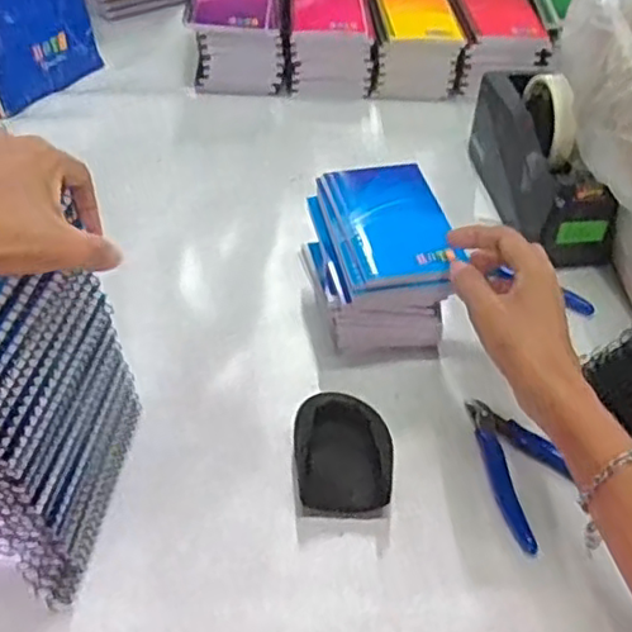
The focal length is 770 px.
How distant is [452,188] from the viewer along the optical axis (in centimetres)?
75.2

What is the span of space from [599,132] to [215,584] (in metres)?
0.43

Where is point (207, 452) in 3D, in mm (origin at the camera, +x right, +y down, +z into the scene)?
(-74, 94, 533)

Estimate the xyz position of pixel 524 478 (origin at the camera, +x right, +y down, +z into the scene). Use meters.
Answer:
(0.144, 0.112, 0.522)

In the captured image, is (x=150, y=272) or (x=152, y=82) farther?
(x=152, y=82)

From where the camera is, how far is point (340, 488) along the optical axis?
50.4 centimetres

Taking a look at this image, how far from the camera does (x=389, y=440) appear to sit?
20.56 inches

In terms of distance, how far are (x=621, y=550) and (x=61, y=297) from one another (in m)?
0.33

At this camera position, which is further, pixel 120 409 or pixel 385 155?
pixel 385 155

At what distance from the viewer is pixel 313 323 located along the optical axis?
0.62 meters

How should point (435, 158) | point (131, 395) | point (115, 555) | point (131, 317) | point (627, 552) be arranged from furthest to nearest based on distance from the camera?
point (435, 158), point (131, 317), point (131, 395), point (115, 555), point (627, 552)

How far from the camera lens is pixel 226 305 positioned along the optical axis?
0.63 m

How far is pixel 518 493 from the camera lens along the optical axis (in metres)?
0.51

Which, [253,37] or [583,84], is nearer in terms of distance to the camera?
[583,84]

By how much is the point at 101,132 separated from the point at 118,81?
9.4 centimetres

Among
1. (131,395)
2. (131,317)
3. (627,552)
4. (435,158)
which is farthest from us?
(435,158)

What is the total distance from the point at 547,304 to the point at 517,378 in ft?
0.16

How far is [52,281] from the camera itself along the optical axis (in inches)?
15.94

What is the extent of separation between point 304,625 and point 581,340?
33.0cm

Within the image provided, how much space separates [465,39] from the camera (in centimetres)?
79.2

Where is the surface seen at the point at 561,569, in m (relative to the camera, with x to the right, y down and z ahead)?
(0.155, 0.160, 0.476)

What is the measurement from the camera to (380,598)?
1.512ft

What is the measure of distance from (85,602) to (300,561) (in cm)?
12.6
